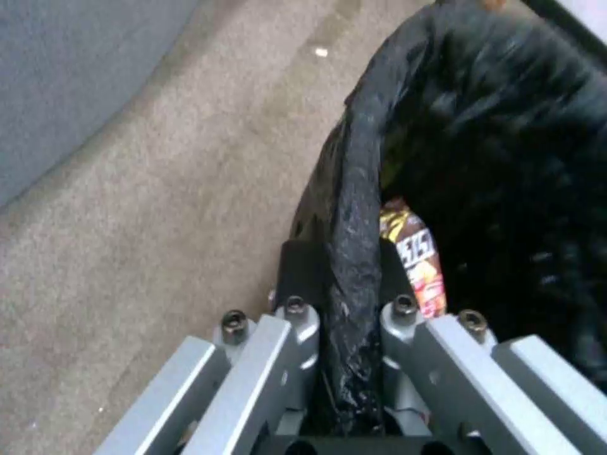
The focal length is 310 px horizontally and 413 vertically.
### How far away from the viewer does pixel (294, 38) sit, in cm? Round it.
About 55 centimeters

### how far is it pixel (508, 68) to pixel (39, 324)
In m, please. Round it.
About 0.40 meters

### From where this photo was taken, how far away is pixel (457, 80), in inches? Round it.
About 6 inches

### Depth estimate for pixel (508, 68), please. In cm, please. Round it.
About 16 centimeters

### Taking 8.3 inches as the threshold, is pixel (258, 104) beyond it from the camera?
Yes

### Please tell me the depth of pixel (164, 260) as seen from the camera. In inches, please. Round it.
About 14 inches

